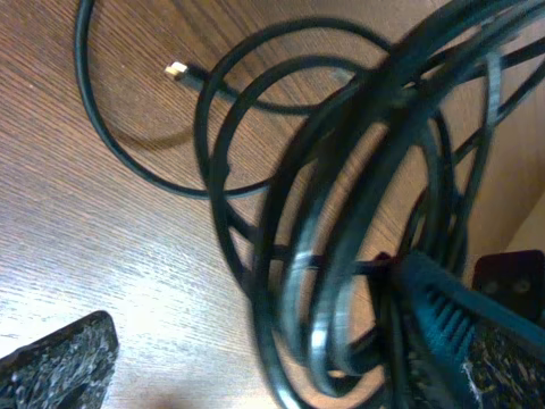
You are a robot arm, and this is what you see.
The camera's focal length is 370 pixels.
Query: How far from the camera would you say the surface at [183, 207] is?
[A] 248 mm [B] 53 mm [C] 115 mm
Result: [A]
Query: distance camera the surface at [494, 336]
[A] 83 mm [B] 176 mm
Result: [A]
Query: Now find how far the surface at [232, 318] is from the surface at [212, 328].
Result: 18 mm
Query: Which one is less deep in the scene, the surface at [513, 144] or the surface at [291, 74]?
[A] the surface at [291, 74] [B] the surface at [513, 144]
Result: [A]
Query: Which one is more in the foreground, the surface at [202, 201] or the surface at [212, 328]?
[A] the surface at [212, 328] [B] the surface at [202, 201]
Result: [B]
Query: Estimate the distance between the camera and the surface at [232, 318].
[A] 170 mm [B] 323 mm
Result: [B]
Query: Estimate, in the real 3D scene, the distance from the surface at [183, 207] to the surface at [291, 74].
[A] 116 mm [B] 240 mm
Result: [A]
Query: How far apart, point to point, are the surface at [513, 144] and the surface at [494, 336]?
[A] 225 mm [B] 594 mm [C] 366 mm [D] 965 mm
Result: [B]
